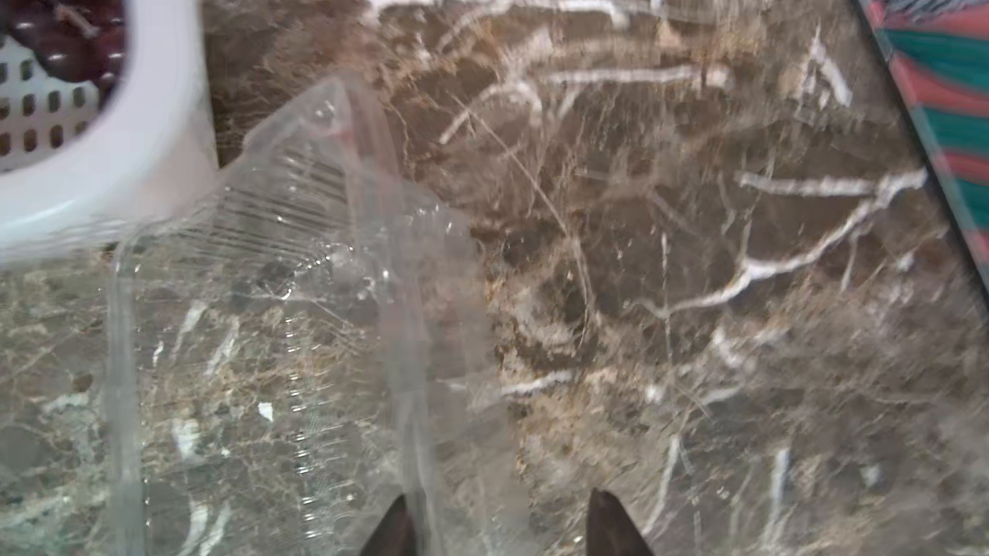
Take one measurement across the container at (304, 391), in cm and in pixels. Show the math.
Actual span ≈ 15.6 cm
Edges: (110, 376), (490, 356)
Span in pixels = √((490 - 110)² + (376 - 356)²) = 381 px
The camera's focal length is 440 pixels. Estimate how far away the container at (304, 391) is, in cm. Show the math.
Distance from the camera = focal length × actual span / span in pixels = 440 × 15.6 / 381 = 18.0 cm
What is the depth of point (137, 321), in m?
0.184
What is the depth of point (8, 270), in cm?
18.0
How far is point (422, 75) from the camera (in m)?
0.225
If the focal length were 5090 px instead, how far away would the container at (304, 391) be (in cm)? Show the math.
Distance from the camera = focal length × actual span / span in pixels = 5090 × 15.6 / 381 = 208.4 cm
